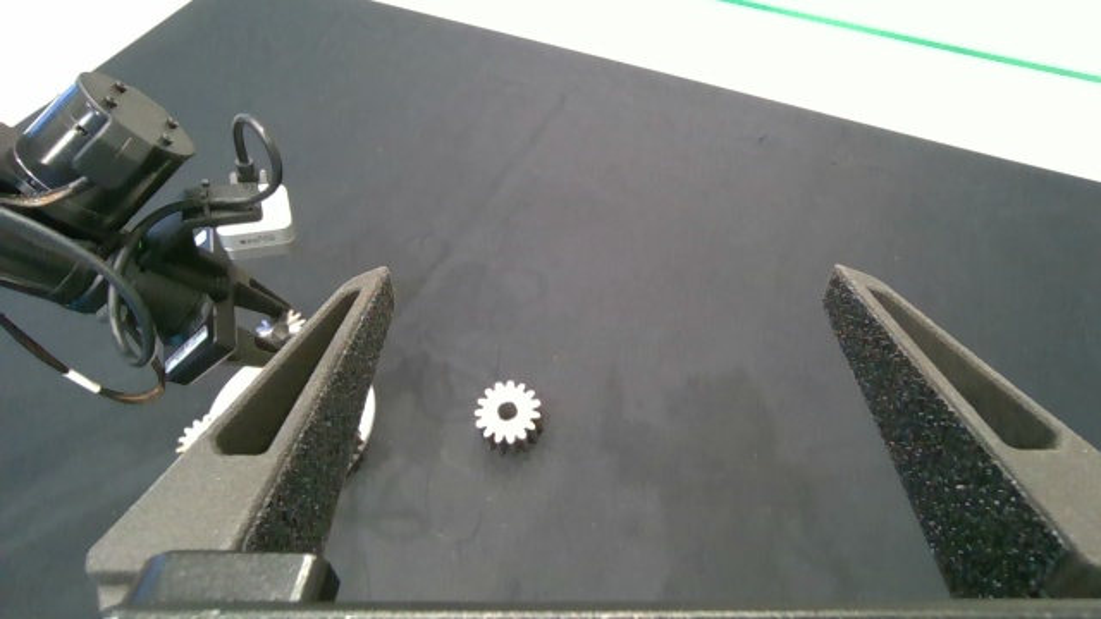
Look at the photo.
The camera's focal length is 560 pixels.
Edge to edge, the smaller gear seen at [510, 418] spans 0.050 m.
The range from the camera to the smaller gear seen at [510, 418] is 0.453 m.
